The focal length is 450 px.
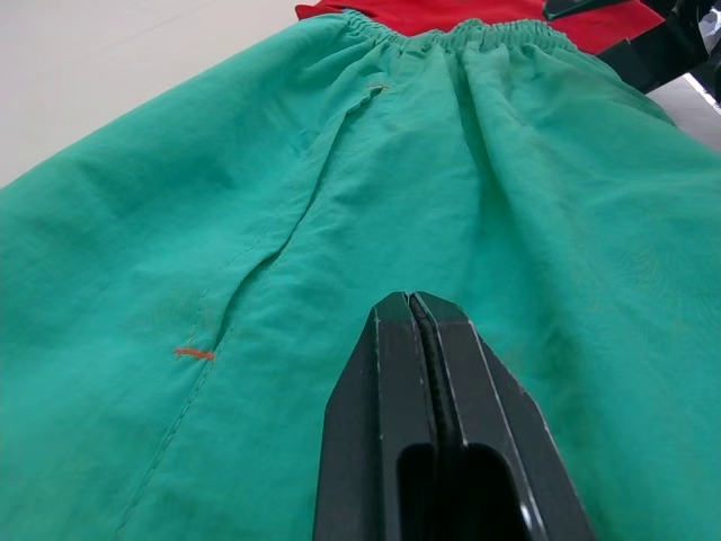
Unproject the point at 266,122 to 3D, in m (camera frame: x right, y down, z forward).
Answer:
(-0.033, -0.051, 0.154)

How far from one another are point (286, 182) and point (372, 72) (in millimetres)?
80

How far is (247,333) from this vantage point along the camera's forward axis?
0.303ft

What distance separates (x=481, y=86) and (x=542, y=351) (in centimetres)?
11.5

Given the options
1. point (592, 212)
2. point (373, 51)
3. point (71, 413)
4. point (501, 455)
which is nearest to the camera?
point (501, 455)

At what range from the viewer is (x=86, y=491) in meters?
0.073

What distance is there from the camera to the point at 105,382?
0.085 m

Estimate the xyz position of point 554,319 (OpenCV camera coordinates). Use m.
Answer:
(0.043, 0.011, 0.096)

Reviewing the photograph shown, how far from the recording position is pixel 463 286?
0.113 meters

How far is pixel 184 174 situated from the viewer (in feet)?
0.417

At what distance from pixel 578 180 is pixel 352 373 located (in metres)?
0.104

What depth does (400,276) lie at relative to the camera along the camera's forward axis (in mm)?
113

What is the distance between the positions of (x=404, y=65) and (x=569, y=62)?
0.229 feet

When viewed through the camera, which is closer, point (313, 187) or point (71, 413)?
point (71, 413)

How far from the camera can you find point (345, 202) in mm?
124

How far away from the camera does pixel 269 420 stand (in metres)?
0.084

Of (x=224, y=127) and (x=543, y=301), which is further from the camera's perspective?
(x=224, y=127)

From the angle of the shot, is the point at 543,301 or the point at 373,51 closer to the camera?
the point at 543,301

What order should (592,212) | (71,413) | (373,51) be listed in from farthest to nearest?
(373,51), (592,212), (71,413)

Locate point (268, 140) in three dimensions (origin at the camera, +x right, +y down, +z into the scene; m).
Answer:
(-0.031, -0.044, 0.152)

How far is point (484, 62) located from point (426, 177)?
0.272 ft

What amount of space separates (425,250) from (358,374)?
0.058 metres

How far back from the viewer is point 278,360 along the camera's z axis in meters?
0.091
